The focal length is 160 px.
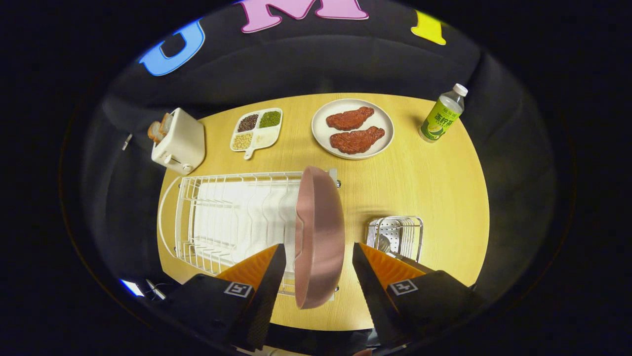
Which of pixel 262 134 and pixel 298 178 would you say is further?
pixel 262 134

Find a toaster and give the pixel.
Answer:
(178, 141)

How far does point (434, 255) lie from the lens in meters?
0.25

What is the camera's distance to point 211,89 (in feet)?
1.25

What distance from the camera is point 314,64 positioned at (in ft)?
1.21

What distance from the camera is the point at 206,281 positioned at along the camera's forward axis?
6.1 cm

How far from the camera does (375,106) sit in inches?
14.25

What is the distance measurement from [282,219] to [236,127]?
0.35 m

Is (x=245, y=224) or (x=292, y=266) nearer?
(x=292, y=266)

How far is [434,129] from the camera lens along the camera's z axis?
28.6 cm

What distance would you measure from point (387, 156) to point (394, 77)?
1.232 ft

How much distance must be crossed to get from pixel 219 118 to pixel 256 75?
0.759 feet

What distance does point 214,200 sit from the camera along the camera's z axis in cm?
35.4

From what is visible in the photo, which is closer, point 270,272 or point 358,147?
point 270,272

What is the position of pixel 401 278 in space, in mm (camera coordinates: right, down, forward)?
(52, 69, 77)

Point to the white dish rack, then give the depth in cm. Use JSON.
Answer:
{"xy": [227, 217], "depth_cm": 33.9}

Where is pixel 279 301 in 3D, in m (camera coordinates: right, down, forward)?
(-0.095, 0.311, 0.270)

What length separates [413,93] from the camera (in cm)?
45.3

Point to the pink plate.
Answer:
(320,232)

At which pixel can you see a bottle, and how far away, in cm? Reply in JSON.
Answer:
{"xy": [441, 114], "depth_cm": 23.8}

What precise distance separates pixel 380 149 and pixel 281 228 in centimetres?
28.6

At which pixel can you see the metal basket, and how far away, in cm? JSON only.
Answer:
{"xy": [397, 235], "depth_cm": 27.5}
